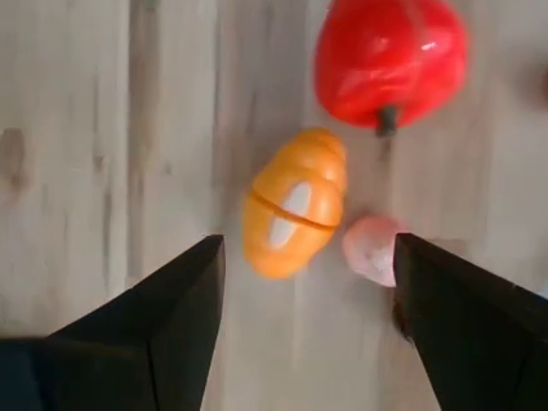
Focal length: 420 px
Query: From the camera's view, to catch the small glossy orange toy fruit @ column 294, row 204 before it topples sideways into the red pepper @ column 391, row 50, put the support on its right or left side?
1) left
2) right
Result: 2
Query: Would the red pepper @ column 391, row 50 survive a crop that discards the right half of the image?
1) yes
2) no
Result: 2
